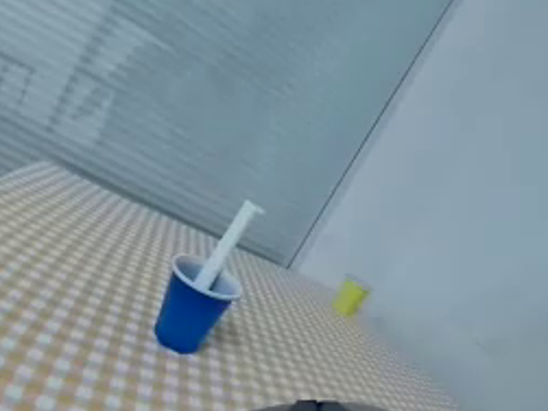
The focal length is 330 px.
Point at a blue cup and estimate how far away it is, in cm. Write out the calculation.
Location: (191, 311)
Opposite edges: (164, 295), (218, 319)
Apparent size = √((218 − 164)² + (319 − 295)²) = 59 px
True size ≈ 5.3 cm
Depth = focal length × true size / apparent size = 330 × 5.3 / 59 = 29.6 cm
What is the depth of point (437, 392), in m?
0.57
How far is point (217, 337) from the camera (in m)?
0.36
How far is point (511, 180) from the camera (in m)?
0.60
